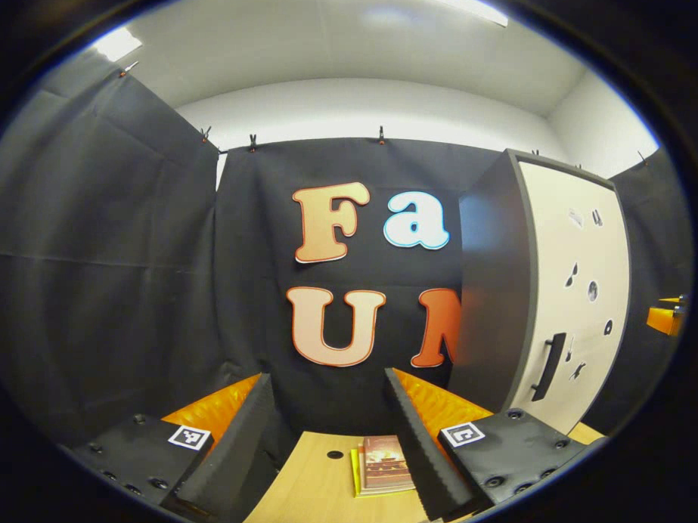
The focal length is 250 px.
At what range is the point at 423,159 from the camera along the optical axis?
888 millimetres

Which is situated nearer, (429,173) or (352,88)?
(429,173)

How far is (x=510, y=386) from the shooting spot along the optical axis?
0.962 ft

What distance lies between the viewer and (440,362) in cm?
69.4

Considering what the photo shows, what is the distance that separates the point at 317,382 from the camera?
736mm

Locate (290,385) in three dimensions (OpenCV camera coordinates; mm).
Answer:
(-198, 506, 740)

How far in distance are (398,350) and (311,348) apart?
0.284 meters

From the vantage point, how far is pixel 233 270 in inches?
30.78

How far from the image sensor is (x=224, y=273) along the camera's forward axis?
2.514 ft

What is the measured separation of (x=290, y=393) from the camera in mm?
737

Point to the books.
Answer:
(381, 465)

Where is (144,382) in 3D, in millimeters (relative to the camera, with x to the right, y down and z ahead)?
(-498, 344, 362)

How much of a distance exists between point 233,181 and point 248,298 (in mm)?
557

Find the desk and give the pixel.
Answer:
(311, 496)

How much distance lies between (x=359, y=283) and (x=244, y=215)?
0.521 m

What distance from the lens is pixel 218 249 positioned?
77.7 centimetres

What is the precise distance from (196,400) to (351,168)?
1.102m

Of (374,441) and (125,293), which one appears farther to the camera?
(374,441)

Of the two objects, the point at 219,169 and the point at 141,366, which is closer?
the point at 141,366
